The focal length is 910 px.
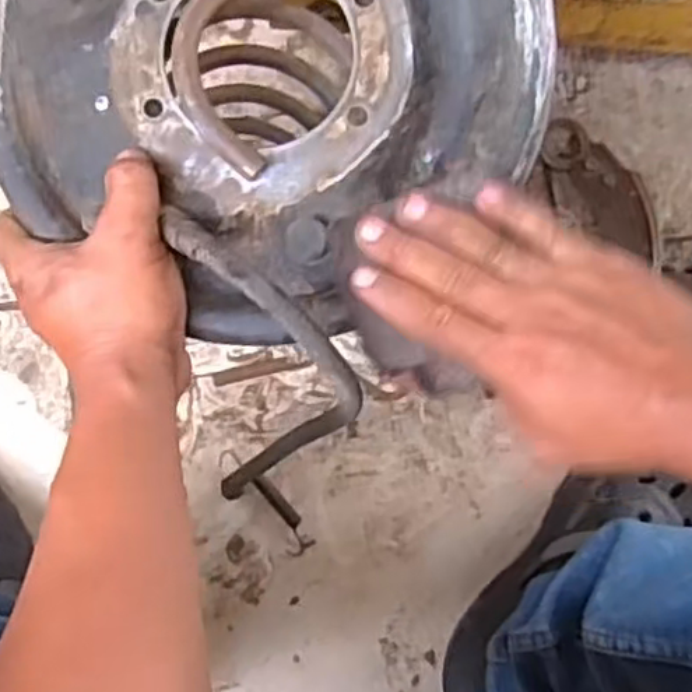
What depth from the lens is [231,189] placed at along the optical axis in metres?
0.429

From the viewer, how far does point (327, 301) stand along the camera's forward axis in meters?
0.428

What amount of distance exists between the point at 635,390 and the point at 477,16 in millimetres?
195

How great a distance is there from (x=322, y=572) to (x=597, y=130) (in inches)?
17.00

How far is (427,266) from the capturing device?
407 millimetres

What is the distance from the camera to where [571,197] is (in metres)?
0.768

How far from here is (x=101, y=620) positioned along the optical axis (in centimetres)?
29.9

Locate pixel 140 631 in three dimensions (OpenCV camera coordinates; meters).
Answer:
(-0.070, 0.096, 0.304)

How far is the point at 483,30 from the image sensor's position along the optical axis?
1.438 feet

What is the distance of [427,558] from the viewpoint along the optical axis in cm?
70.7

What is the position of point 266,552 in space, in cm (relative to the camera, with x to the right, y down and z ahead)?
(-6.1, 15.4, 68.4)

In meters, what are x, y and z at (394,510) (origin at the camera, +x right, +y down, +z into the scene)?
(0.036, 0.126, 0.707)

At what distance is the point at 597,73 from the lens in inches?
31.17

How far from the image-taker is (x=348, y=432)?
0.710 m

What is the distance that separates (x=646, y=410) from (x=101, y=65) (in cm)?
29.3
